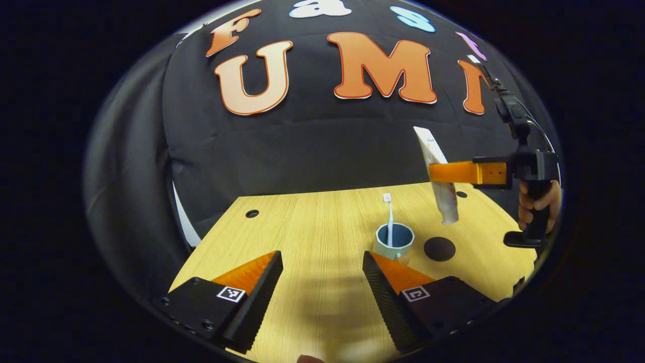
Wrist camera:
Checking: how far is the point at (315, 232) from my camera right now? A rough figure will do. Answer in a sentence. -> The point at (315, 232) is at a depth of 46 centimetres.
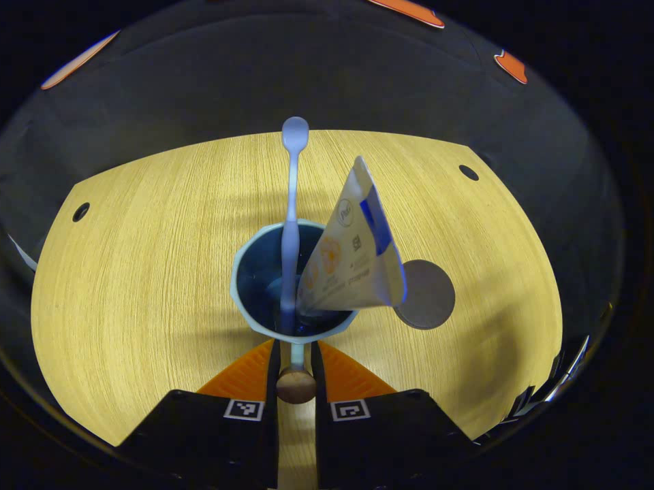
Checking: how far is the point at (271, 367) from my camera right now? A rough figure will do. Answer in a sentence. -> The point at (271, 367) is at a depth of 9 centimetres.
